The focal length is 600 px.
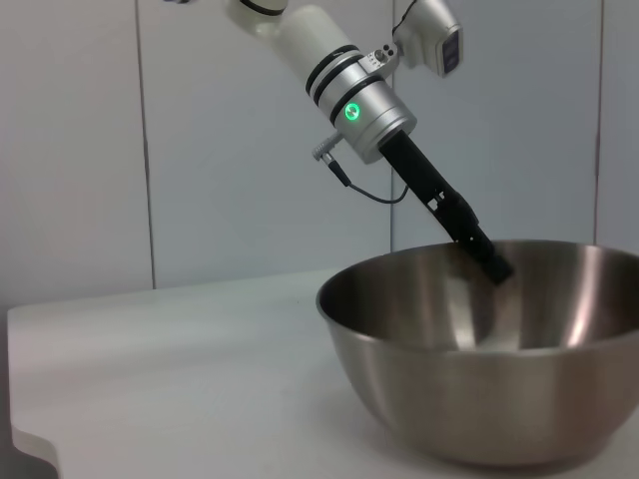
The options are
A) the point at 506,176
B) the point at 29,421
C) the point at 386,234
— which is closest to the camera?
the point at 29,421

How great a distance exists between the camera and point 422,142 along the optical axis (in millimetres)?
925

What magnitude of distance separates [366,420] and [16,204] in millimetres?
567

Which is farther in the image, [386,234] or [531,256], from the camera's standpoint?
[386,234]

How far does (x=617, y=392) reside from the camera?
1.063ft

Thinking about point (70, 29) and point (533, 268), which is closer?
point (533, 268)

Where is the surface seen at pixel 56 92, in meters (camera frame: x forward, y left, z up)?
(0.767, 0.339, 0.187)

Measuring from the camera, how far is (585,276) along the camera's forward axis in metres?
0.460

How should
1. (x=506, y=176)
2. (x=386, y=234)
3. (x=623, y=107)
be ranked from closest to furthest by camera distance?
(x=623, y=107) < (x=506, y=176) < (x=386, y=234)

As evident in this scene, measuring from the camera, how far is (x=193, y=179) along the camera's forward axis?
0.857 metres

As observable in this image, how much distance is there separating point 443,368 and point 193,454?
173 millimetres

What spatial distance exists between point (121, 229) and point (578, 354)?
66.3 centimetres

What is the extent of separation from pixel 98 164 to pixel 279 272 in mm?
304

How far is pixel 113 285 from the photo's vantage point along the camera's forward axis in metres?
0.833

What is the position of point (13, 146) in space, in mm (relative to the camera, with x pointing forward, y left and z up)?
(755, 387, 117)

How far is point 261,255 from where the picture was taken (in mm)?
920

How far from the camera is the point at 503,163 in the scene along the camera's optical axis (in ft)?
2.603

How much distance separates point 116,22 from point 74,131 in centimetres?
15.0

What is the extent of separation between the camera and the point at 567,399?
1.028ft

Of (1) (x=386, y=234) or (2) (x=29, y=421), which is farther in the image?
(1) (x=386, y=234)

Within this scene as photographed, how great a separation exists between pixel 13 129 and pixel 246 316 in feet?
1.225

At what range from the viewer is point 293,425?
1.377ft

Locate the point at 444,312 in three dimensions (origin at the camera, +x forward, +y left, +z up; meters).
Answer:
(0.503, -0.098, -0.060)
